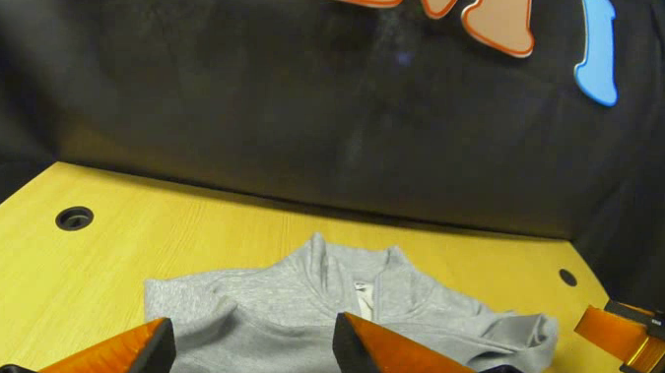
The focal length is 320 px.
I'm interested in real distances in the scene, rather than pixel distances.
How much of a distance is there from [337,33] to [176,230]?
0.321 metres

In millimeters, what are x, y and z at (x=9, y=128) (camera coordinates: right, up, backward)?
(-497, 114, -292)

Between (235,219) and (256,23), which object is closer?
(256,23)

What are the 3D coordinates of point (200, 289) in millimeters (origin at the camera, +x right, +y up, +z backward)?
(-124, -116, -272)

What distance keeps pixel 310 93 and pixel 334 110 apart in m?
0.035

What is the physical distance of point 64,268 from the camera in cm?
23.3

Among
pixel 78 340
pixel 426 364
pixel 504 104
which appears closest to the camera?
pixel 426 364

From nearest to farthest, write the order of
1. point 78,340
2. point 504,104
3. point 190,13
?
point 78,340 → point 190,13 → point 504,104

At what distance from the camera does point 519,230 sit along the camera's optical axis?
496mm

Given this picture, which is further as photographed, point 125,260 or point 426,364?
point 125,260

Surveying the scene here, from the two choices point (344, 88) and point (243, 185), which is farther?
point (243, 185)

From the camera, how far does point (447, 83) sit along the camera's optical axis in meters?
0.341

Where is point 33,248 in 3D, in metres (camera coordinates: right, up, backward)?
(-0.336, -0.083, -0.234)

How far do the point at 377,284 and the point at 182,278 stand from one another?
0.698 feet

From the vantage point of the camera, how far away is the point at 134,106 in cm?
32.6

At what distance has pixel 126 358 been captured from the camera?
86mm

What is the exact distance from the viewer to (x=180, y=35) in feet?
0.917

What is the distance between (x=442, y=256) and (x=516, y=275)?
0.160 m

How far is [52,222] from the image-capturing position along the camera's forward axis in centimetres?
27.8

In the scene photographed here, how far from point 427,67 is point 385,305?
0.989 feet

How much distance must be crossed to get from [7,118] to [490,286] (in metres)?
0.802

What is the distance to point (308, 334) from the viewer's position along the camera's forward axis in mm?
261

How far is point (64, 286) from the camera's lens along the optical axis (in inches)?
8.46
